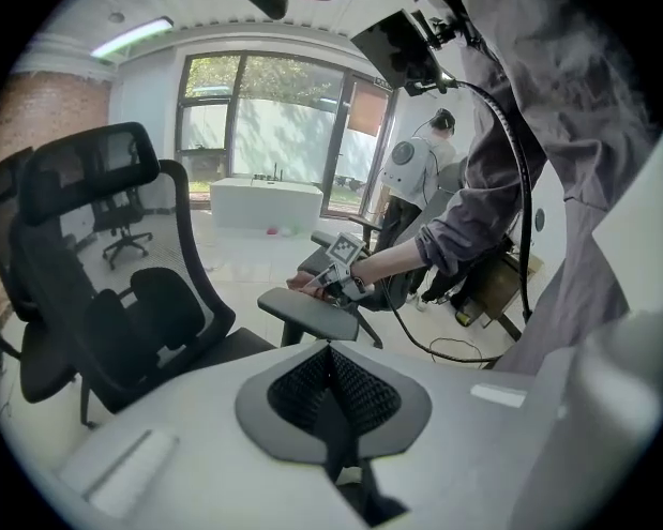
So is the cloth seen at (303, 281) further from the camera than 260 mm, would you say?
yes
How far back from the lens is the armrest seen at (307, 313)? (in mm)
The armrest seen at (307, 313) sits about 337 mm away.
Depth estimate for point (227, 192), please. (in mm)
Somewhere near 1693 mm.
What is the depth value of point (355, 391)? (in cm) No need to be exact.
8 cm, roughly.
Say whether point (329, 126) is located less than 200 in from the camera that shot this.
yes
